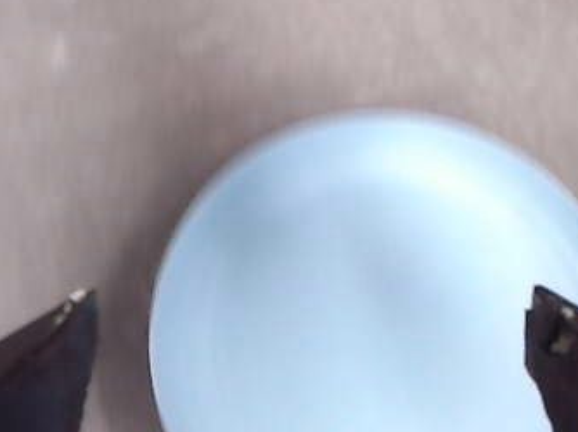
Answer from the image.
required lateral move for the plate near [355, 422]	right
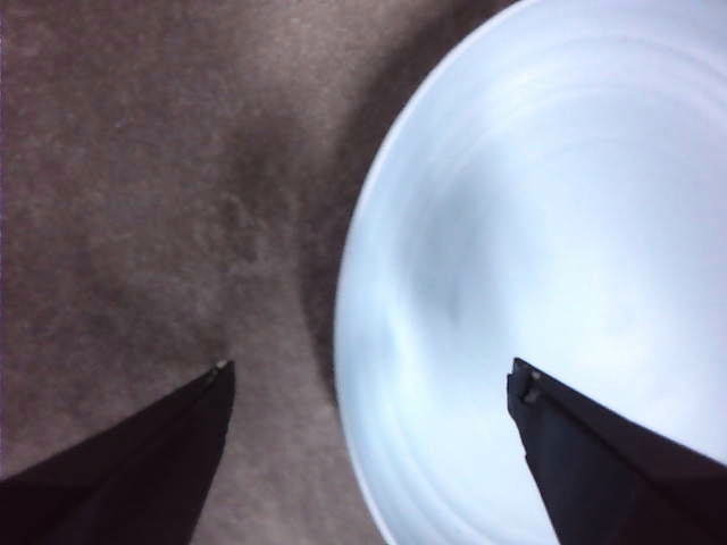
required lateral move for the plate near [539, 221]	right
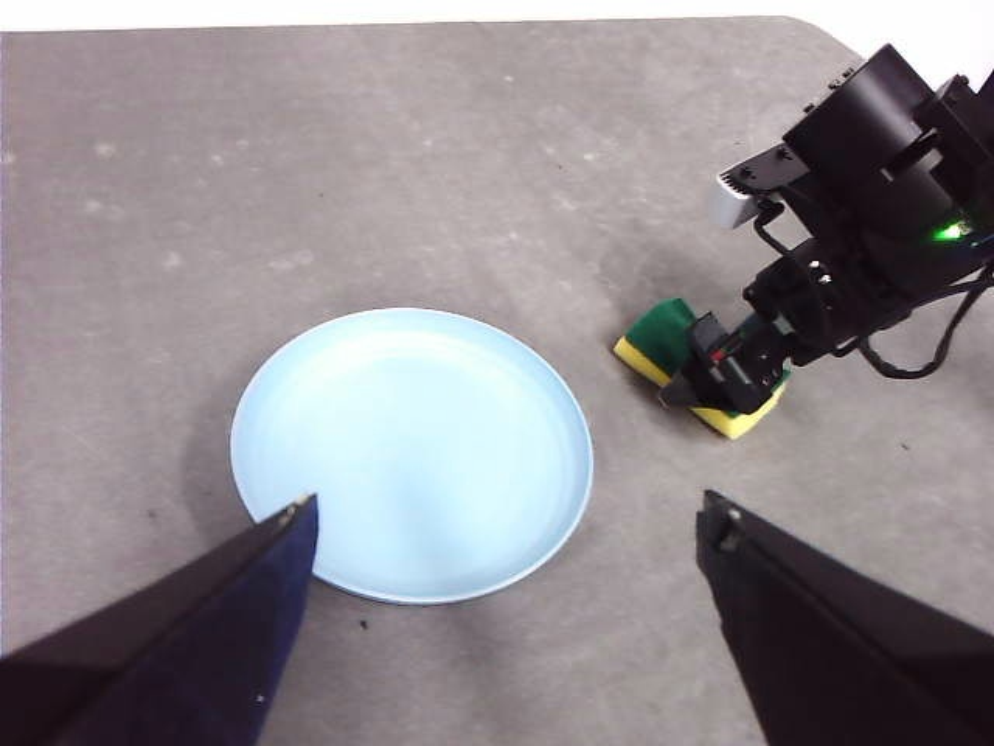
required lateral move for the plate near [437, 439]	left
